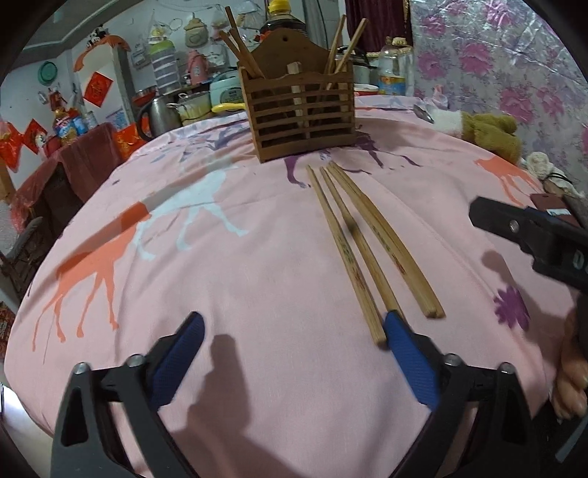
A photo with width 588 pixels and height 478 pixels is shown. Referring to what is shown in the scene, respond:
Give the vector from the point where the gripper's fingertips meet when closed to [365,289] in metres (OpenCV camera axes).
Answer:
(0.042, -0.011, 0.000)

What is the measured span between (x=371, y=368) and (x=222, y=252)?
0.133 metres

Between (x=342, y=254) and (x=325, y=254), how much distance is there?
0.039 ft

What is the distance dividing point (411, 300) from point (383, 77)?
2.898ft

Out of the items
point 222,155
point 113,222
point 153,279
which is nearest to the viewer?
point 153,279

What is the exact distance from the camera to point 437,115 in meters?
0.313

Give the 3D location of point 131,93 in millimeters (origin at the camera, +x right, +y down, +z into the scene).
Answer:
(-1749, -1664, 1474)

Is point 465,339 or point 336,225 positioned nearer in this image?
point 465,339

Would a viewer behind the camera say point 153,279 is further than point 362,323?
Yes

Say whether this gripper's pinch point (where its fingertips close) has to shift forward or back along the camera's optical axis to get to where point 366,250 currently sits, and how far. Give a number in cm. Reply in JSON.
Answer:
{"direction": "forward", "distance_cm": 2.3}

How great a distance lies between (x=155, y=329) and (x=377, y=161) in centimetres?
28.5

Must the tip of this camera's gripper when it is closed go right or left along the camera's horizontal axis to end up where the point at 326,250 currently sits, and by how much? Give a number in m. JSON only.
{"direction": "right", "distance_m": 0.022}

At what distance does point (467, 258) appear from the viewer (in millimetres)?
131

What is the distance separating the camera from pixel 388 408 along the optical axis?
0.079 meters

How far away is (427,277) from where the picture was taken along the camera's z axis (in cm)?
12.8

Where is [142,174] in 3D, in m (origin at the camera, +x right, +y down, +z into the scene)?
(-0.309, -0.154, 0.361)

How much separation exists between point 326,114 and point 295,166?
9.1cm

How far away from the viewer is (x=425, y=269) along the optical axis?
0.133 metres

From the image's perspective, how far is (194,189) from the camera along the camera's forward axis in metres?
0.256

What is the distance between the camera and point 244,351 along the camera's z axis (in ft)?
0.364

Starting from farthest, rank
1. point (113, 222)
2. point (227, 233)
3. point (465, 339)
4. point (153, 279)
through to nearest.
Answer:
point (113, 222) > point (227, 233) > point (153, 279) > point (465, 339)

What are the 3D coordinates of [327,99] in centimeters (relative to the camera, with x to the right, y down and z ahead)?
(4.3, -20.0, 24.8)

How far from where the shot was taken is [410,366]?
0.077 metres

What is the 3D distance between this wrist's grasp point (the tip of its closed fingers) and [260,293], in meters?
0.024

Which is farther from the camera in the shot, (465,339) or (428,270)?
(428,270)

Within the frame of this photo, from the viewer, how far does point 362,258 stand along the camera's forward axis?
5.87 inches

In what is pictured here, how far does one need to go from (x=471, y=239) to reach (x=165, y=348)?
0.214 meters
